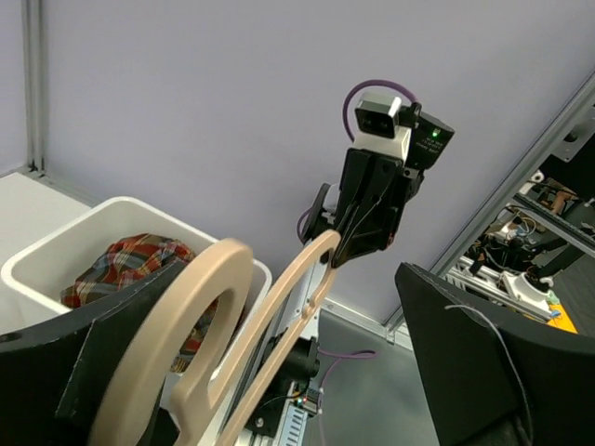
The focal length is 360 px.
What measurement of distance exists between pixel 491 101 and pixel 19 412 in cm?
74.3

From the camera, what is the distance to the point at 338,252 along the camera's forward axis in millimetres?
345

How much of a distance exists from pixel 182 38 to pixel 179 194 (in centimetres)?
35.4

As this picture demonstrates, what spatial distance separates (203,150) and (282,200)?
0.691 ft

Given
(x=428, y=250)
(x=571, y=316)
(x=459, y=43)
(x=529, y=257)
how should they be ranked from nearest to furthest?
(x=459, y=43) → (x=428, y=250) → (x=529, y=257) → (x=571, y=316)

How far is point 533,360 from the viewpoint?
0.067 metres

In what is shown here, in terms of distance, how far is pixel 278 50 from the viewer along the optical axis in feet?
2.220

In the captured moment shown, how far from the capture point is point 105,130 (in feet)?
2.811

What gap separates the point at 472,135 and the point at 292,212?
0.407 meters

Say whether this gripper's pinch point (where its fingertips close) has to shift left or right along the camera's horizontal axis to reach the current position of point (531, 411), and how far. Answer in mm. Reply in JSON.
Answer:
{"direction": "right", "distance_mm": 46}

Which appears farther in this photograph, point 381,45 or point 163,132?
point 163,132

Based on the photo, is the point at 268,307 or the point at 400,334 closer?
the point at 268,307

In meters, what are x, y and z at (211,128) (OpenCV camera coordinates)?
(-0.191, -0.213, 0.789)

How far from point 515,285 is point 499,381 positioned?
1.450m

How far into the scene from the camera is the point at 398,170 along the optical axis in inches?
14.30

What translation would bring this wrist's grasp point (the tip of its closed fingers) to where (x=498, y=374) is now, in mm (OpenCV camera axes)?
(45, 13, -71)

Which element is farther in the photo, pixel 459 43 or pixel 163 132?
pixel 163 132

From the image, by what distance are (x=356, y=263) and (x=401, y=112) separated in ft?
1.873

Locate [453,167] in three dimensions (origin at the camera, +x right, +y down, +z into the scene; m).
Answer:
(0.306, -0.116, 0.715)

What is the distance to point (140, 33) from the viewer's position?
0.723 meters

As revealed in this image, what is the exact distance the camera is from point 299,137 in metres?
0.752

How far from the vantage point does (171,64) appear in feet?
2.424

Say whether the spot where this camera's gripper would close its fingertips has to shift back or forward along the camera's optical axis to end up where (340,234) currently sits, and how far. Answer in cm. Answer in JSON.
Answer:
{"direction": "forward", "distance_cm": 20.7}

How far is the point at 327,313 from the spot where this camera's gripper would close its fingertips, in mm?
791

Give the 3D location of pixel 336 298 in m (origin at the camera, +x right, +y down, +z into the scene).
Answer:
(0.099, 0.192, 0.963)

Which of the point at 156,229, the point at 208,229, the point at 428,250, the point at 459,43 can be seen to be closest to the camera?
the point at 459,43

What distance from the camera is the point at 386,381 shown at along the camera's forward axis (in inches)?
31.87
